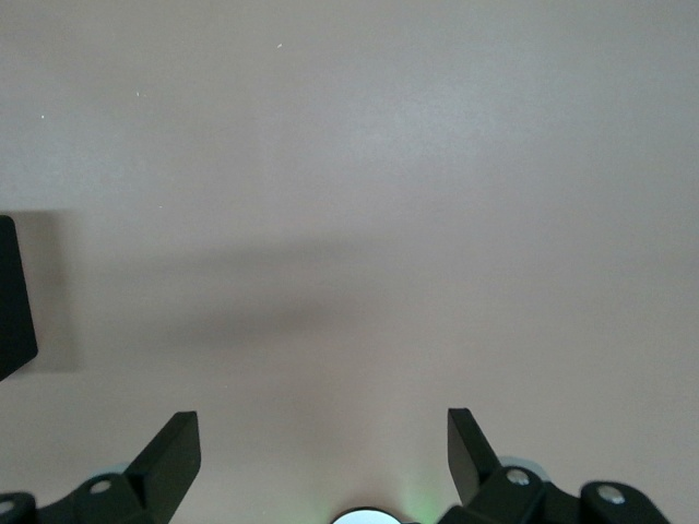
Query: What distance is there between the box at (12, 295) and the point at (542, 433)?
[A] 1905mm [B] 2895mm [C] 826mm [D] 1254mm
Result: [C] 826mm
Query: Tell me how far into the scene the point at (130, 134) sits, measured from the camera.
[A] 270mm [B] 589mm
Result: [B] 589mm
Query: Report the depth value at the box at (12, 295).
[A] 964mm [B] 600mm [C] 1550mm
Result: [B] 600mm
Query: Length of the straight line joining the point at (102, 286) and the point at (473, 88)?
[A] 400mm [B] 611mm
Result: [B] 611mm
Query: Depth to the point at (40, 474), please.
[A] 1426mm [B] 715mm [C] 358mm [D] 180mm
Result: [B] 715mm
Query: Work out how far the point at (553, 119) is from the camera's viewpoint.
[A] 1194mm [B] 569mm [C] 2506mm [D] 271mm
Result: [B] 569mm
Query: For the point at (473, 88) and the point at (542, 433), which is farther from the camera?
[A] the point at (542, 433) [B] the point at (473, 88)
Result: [A] the point at (542, 433)
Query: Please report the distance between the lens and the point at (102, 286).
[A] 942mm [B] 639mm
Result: [B] 639mm
